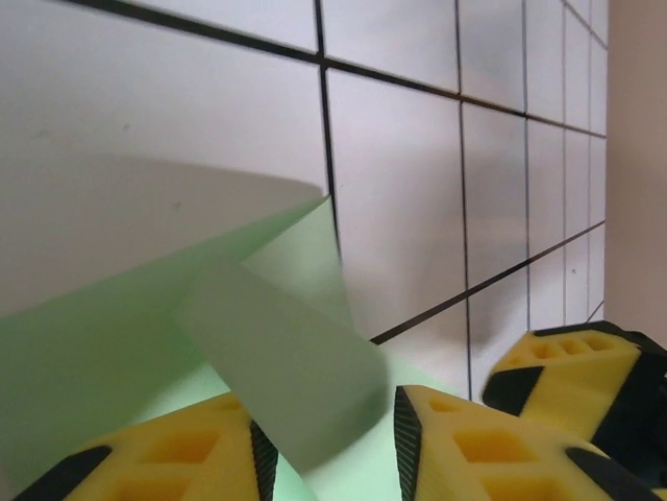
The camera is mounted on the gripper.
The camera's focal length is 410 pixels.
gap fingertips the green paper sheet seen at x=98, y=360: 5.3cm
